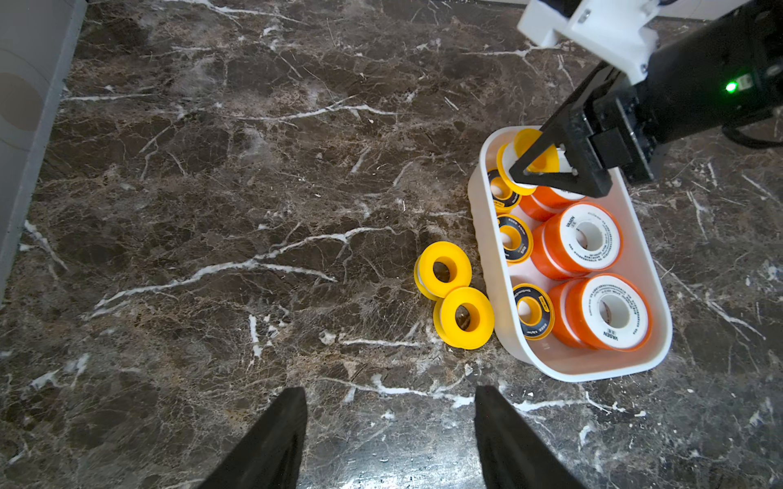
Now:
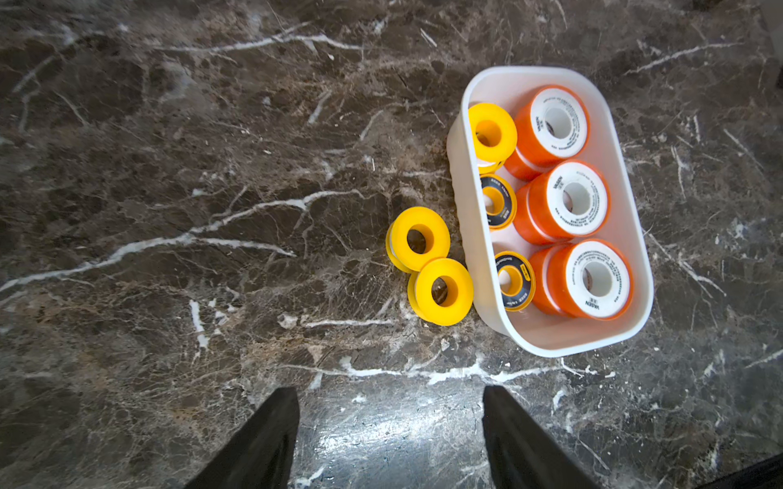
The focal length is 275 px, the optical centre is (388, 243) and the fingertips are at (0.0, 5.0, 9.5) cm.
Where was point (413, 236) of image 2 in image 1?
[439, 267]
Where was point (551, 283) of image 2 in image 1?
[570, 314]
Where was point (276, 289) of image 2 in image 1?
[319, 309]
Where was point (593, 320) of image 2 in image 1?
[614, 351]
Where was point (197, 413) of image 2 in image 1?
[247, 415]
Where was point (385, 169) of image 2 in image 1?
[414, 210]
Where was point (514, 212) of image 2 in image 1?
[531, 248]
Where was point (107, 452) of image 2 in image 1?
[173, 443]
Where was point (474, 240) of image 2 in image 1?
[494, 272]
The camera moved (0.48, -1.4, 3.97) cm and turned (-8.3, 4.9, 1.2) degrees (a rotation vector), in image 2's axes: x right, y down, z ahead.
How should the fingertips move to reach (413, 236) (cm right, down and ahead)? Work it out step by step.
Same point in image 1: (439, 267)
Lens distortion: small, but non-square pixels can throw off triangulation
Depth by eye ≈ 28.2 cm
Right of the camera = (x − centre x) × depth / focal length = (413 − 388) × 28.2 / 275 = 2.6 cm
Down from the camera = (y − centre y) × depth / focal length = (236 − 243) × 28.2 / 275 = -0.7 cm
From the fingertips = (right, down, depth) − fingertips = (2.6, -0.7, 28.2) − (0.0, 5.0, 9.5) = (2.6, -5.7, 18.7) cm
Is that point where the fingertips would close? no
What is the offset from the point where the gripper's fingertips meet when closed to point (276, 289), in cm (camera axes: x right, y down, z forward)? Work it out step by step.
Same point in image 1: (319, 309)
Lens distortion: small
With the camera's turn undone = (319, 309) rotated by (8.3, -4.9, -1.2) degrees = (296, 271)
Parallax in x = 296 − 276 = 20 px
Pixels from centre = 296 − 388 = -92 px
Depth = (focal length × move right − pixels from centre × move ahead) / parallax = (275 × 0.48 − (-92) × 3.97) / 20 = (132 − (-365.24)) / 20 = 497.24 / 20 = 24.9 cm
Right of the camera ≈ -10.2 cm
Down from the camera ≈ 3.9 cm
From the fingertips = (right, down, depth) − fingertips = (-10.2, 3.9, 24.9) − (0.0, 5.0, 9.5) = (-10.2, -1.1, 15.4) cm
Is that point where the fingertips would close? no
